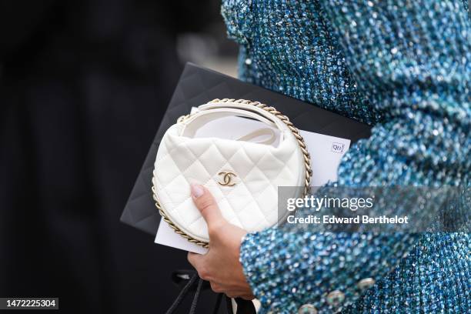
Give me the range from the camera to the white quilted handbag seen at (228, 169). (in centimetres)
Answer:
about 85.0 cm
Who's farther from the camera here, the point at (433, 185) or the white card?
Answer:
the white card
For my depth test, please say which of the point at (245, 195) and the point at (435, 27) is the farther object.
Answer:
the point at (245, 195)
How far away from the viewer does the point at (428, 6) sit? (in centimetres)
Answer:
about 70.3 cm
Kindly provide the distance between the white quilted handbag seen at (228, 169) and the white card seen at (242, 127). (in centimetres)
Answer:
about 7.3 cm
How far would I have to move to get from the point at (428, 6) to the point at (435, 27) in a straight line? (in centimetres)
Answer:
about 2.1 cm
